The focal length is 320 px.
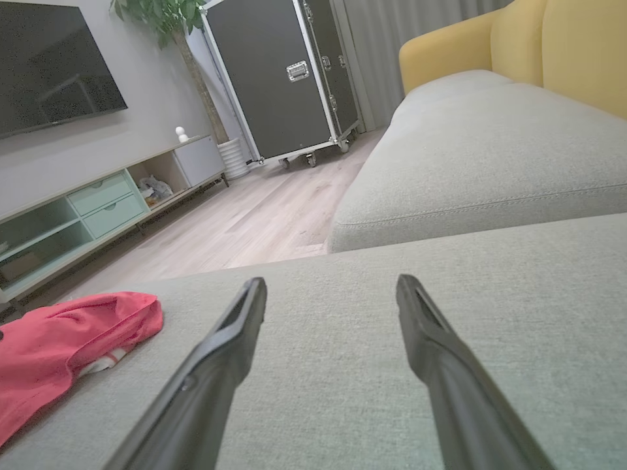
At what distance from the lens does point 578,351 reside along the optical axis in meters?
0.16

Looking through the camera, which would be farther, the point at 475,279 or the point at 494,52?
the point at 494,52

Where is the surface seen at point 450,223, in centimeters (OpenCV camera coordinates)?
(20.5, -1.7, 47.4)

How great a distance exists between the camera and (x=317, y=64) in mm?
2398

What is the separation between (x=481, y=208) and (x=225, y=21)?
261.2cm

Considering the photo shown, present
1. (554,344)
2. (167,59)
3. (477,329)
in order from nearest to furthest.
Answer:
1. (554,344)
2. (477,329)
3. (167,59)

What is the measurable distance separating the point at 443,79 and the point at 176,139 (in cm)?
234.3

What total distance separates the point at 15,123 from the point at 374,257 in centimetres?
245.8

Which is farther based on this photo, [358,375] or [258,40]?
[258,40]

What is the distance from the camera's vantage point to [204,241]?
1853mm

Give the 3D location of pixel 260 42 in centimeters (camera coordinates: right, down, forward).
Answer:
(-37.8, -137.6, 241.4)

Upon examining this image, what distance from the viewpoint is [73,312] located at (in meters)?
0.31

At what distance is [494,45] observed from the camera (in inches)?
79.71

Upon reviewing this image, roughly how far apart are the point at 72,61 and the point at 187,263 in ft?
5.80

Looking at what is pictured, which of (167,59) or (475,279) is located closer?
(475,279)

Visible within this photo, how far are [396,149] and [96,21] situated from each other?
2.94 metres

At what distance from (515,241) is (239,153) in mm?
3334

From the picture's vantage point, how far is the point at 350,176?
210.9 cm

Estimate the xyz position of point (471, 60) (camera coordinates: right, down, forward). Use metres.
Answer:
(1.093, -1.209, 2.247)

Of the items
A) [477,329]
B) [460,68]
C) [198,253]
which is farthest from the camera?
[460,68]

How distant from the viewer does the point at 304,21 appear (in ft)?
7.49

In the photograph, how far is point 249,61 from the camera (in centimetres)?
250.2

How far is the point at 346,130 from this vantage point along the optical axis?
282.0 centimetres
